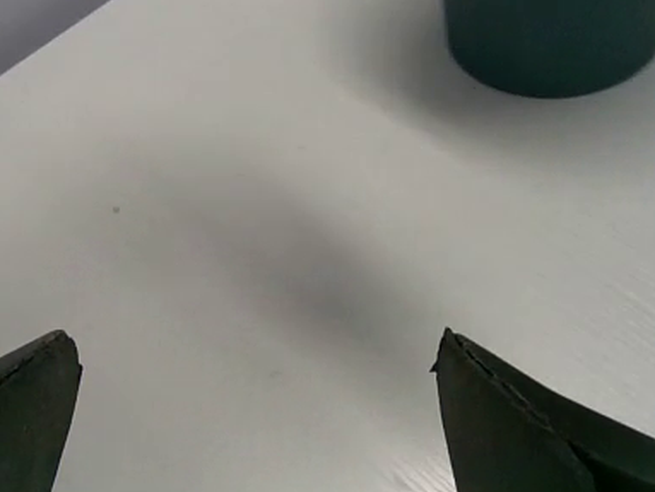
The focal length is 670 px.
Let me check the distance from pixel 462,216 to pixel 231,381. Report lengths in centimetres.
approx 19.1 centimetres
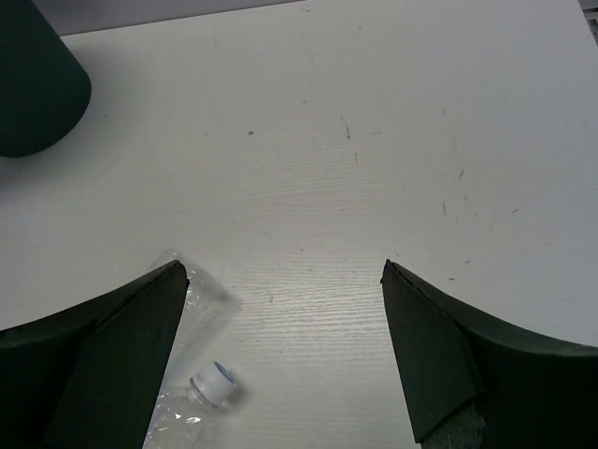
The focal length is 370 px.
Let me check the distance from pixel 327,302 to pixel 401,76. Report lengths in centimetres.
approx 27.7 centimetres
